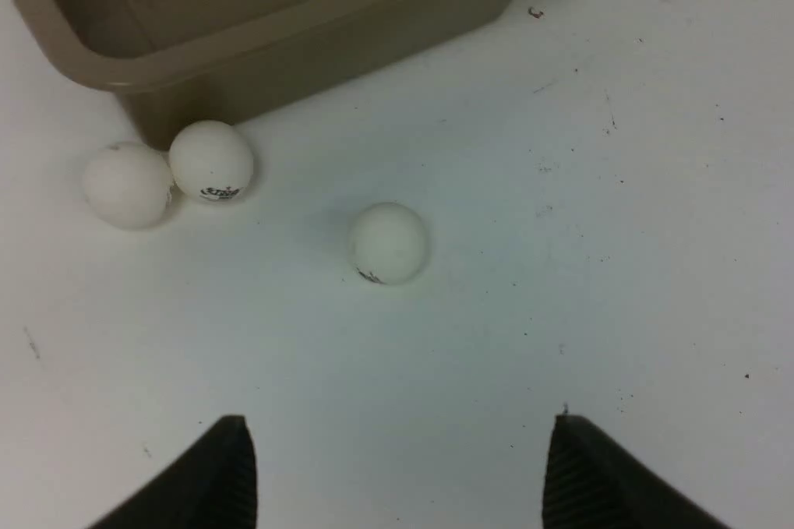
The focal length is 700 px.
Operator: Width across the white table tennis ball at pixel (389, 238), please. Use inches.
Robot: 1.5 inches
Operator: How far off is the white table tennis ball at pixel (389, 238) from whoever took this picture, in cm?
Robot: 32.5 centimetres
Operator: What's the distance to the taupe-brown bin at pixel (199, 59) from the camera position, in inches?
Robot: 11.1 inches
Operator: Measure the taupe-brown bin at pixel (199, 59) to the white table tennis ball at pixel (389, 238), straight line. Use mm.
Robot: 111 millimetres
